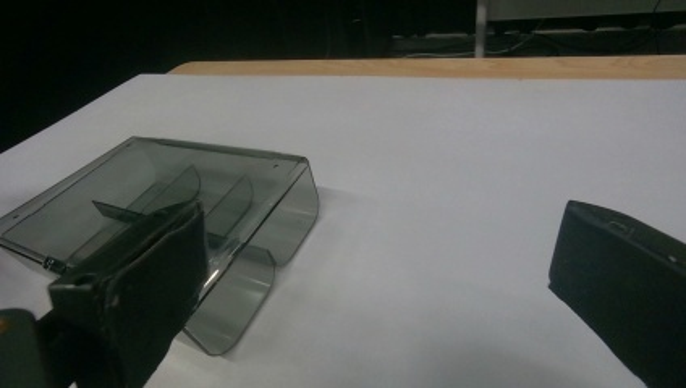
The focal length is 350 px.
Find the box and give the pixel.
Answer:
(162,201)

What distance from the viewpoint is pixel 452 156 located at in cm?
27.8

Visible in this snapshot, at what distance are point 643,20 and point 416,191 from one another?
6.776ft

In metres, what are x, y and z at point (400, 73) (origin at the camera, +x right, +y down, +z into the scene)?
(0.075, -0.156, 0.454)

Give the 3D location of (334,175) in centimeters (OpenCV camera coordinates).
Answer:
(-0.7, -1.5, 28.9)

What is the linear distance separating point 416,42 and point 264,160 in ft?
6.874

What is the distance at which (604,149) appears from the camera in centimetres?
25.1

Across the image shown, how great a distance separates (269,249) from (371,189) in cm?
8.7

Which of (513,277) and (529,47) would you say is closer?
(513,277)

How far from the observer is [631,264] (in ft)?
0.222

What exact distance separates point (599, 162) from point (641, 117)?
0.069 metres

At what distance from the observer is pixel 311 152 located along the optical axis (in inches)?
12.66

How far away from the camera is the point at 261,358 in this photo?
185 mm

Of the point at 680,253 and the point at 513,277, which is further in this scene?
the point at 513,277

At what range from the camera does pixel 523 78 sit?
383 millimetres

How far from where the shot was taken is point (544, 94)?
319 millimetres

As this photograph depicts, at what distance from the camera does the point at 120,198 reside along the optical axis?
0.291m
